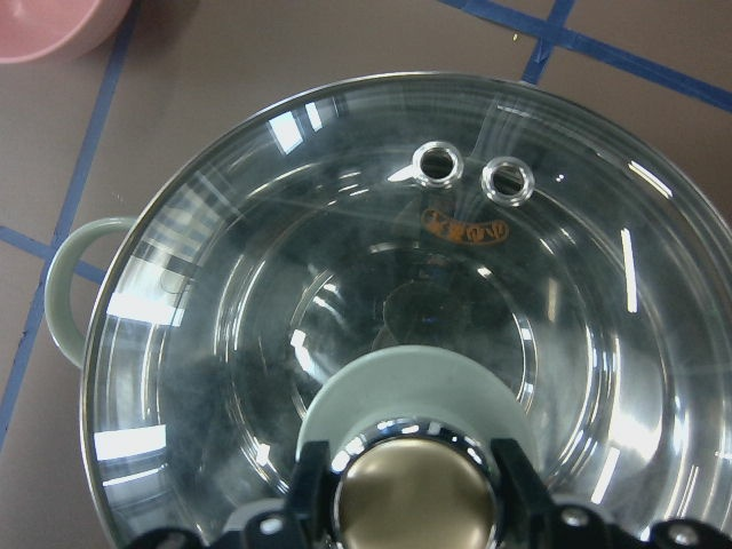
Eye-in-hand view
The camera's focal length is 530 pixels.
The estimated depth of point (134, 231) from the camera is 18.9 centimetres.
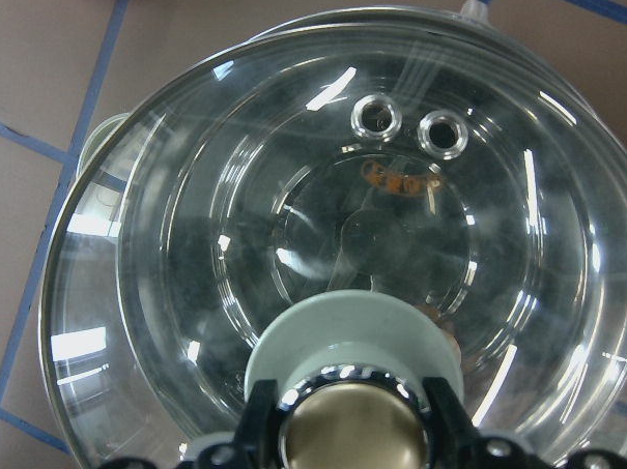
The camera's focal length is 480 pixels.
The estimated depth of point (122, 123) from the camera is 19.8 centimetres.
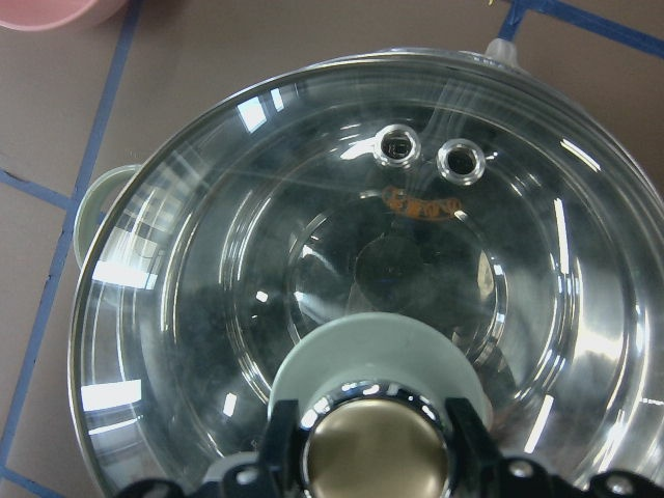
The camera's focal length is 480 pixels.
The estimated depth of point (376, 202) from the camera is 26.7 centimetres.
